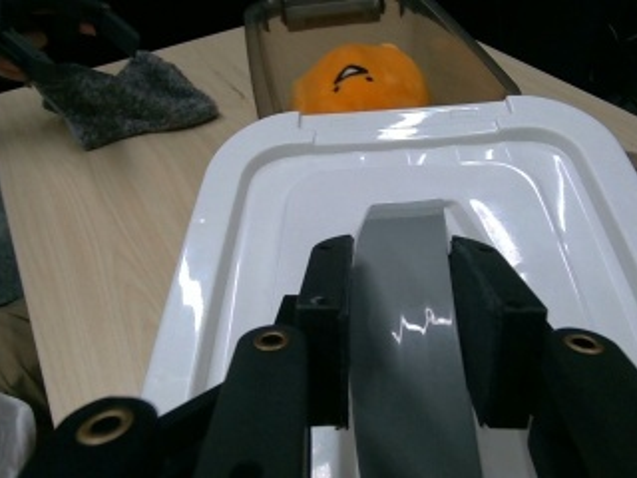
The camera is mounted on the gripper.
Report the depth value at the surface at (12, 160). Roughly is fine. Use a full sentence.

In camera coordinates, the surface at (12, 160) has a depth of 19 inches.

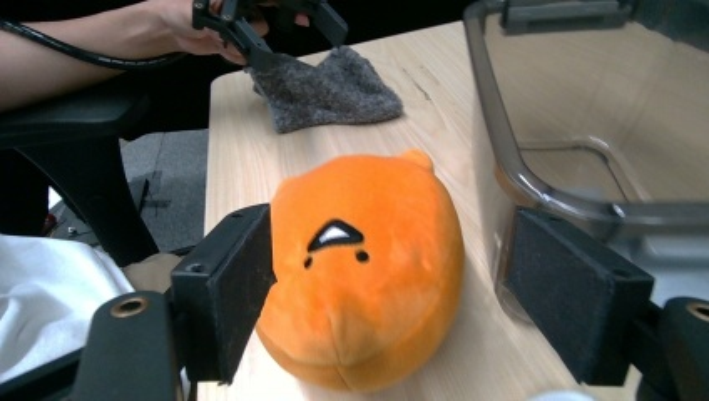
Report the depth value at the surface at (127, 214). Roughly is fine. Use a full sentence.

In camera coordinates, the surface at (127, 214) has a depth of 21 inches.

